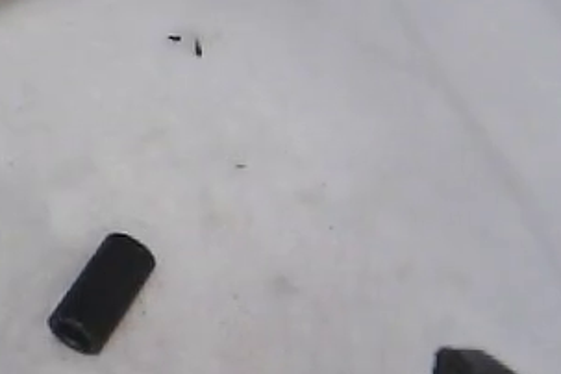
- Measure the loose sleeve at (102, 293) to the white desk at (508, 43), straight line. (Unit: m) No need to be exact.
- about 0.22 metres
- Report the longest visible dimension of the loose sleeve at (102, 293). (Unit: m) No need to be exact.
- about 0.04 metres
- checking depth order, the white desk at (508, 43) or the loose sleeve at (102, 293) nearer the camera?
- the loose sleeve
